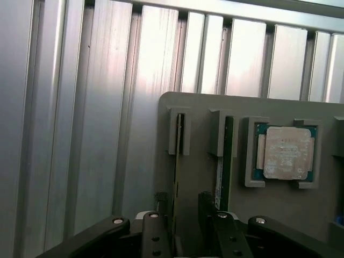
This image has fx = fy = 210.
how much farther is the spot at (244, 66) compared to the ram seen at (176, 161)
30 mm
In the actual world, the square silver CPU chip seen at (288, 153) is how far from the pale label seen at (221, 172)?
57 mm
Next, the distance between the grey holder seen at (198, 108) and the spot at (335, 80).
133 mm
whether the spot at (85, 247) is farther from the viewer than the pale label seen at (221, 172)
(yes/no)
no
